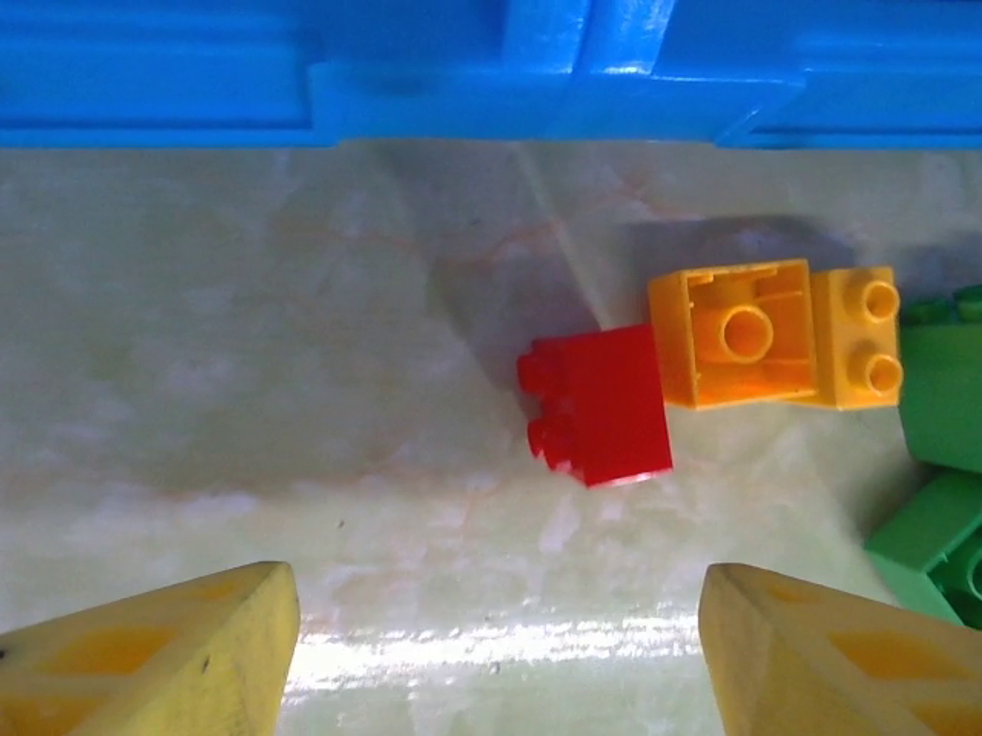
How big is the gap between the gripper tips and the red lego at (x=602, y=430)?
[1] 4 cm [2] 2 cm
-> 1
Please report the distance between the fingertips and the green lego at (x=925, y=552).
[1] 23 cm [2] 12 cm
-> 2
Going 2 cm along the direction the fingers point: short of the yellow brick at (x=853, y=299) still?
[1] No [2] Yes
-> 2
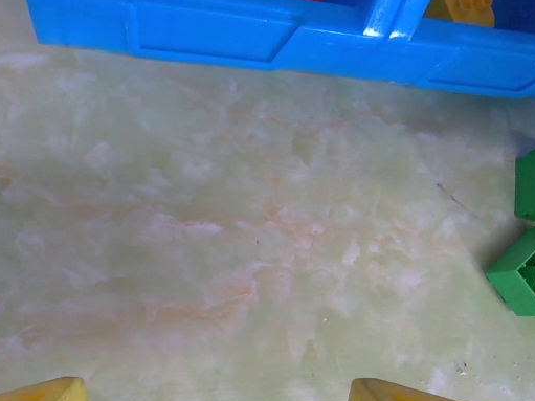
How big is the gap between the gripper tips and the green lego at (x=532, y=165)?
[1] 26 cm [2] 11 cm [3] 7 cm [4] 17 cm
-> 1
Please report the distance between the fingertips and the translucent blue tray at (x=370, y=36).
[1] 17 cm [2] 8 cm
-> 1
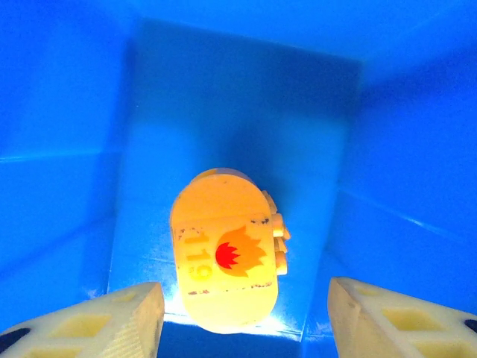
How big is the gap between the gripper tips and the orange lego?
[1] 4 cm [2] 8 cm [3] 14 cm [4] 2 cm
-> 4
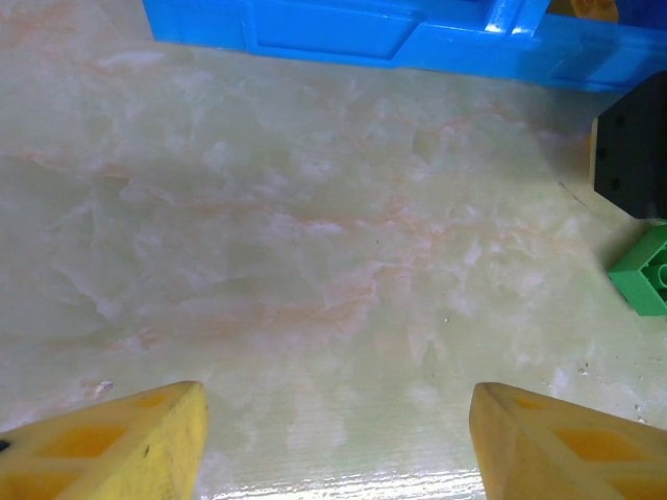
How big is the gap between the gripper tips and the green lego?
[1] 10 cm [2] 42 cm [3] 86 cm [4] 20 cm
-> 4
